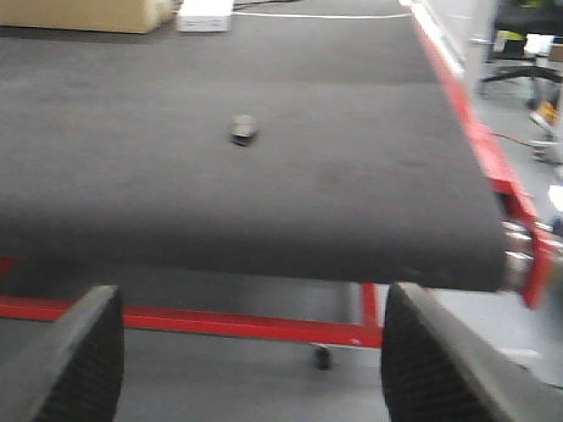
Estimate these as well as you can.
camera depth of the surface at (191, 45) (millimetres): 1526
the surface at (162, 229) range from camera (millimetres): 688
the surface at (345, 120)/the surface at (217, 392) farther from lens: surface at (217, 392)
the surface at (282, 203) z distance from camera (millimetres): 696
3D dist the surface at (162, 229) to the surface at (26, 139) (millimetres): 398
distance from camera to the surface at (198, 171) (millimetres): 850
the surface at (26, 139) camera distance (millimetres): 945
